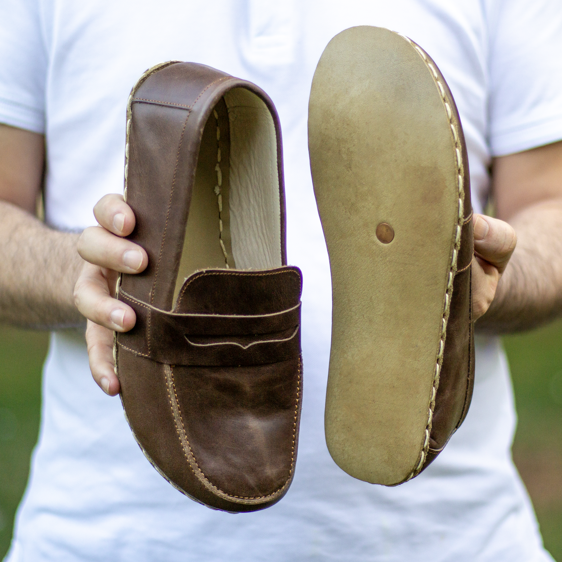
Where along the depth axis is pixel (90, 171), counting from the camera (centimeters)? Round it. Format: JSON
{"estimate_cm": 79}

